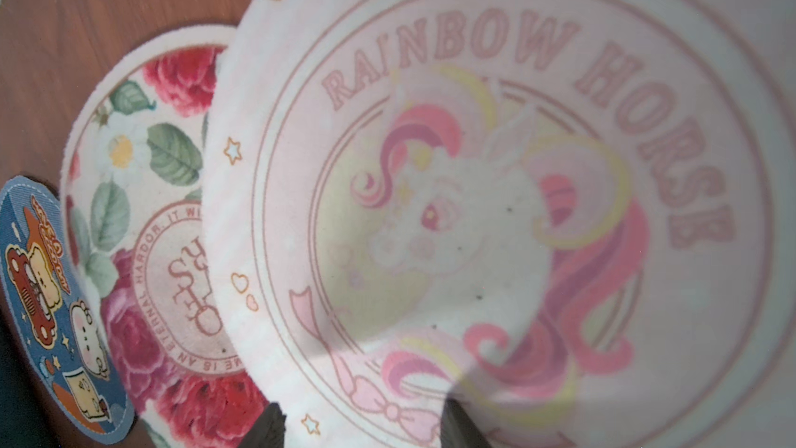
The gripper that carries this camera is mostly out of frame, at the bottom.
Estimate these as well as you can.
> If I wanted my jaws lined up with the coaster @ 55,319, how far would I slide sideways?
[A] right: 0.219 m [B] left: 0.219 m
[B] left: 0.219 m
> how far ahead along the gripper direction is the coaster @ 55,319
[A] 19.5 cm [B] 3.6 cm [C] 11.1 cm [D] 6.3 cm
[C] 11.1 cm
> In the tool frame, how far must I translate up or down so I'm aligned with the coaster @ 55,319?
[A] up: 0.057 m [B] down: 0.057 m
[B] down: 0.057 m
